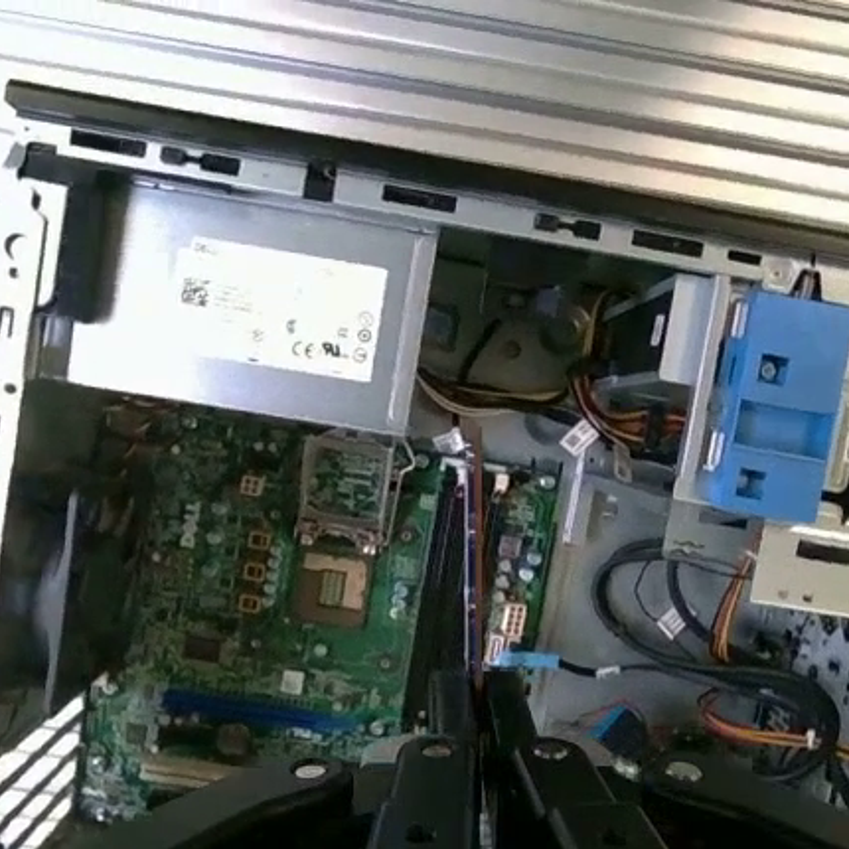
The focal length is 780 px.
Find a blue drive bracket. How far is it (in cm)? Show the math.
Pixel: (786, 350)
Edge pixels: (755, 515), (795, 298)
Size in the image = √((795 − 755)² + (515 − 298)²) = 221 px
Physical size ≈ 8.1 cm
Depth = focal length × physical size ÷ size in the image = 780 × 8.1 ÷ 221 = 28.6 cm
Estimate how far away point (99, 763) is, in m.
0.449
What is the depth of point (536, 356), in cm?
44.6
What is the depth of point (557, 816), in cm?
9.8
